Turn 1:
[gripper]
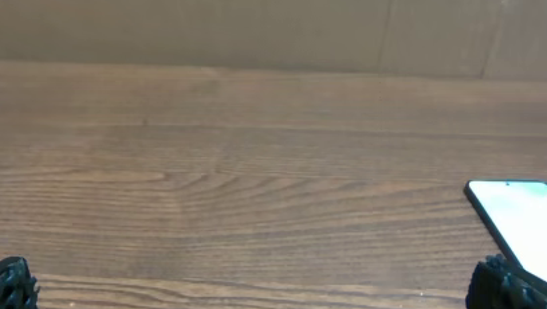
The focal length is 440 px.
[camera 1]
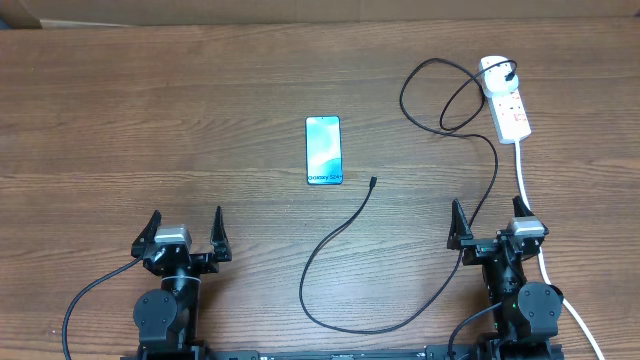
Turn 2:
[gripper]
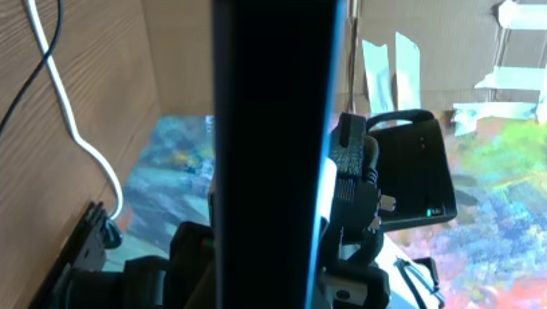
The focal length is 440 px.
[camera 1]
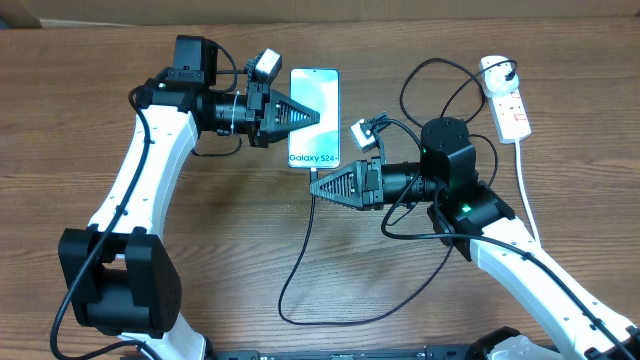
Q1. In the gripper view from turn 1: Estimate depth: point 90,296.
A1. 28.4 cm

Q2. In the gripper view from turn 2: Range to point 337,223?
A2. 16.7 cm

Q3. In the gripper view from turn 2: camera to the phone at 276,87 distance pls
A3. 4.4 cm

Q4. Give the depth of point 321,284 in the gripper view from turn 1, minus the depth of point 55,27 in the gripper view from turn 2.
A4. -22.8 cm

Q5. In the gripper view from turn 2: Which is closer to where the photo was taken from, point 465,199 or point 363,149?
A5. point 363,149

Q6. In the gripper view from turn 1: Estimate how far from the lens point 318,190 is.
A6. 39.0 cm

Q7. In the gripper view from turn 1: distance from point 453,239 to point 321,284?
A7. 11.8 cm

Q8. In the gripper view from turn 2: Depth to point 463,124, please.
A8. 103.5 cm

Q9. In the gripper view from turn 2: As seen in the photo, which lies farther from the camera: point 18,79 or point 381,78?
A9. point 381,78

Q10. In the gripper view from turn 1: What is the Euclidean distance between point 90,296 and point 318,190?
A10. 20.1 cm

